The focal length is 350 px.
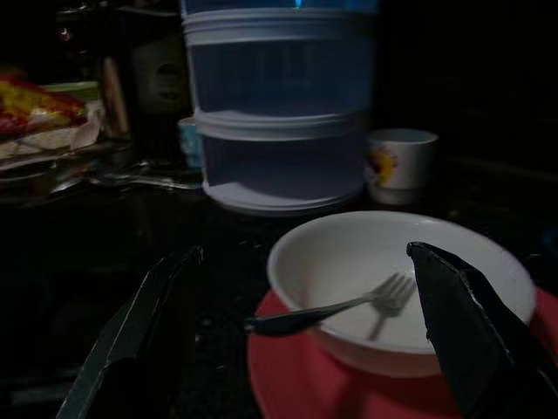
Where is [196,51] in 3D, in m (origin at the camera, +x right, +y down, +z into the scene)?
(-0.100, -0.183, 0.426)

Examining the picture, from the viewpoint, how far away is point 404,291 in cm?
24.8

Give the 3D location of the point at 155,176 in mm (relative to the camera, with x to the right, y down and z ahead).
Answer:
(-195, -41, 556)

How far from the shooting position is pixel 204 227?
1.309 feet

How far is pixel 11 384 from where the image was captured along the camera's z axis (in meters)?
0.199

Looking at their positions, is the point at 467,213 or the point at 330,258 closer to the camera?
the point at 330,258

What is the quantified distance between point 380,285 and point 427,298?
0.167 meters

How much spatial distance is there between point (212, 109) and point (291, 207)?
163 millimetres

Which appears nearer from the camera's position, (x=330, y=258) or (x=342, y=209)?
(x=330, y=258)

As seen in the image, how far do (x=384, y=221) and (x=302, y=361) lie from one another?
0.442ft

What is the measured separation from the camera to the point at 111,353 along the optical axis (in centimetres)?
6.3

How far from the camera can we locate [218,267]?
31.8cm

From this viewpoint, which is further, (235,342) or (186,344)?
(235,342)

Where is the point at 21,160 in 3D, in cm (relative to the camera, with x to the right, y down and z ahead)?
(-44.3, -7.2, 60.3)

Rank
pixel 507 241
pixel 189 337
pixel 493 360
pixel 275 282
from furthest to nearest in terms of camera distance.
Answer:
pixel 507 241 > pixel 275 282 > pixel 189 337 > pixel 493 360

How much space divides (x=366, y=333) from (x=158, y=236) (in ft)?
0.815

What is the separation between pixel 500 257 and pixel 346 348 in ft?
0.387

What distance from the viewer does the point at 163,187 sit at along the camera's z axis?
523 mm

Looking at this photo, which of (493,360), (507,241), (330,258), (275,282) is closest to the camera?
(493,360)

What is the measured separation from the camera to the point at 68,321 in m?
0.249

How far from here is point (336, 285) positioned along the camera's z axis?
254 mm

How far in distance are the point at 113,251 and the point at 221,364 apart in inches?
7.74

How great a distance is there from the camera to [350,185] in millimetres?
462
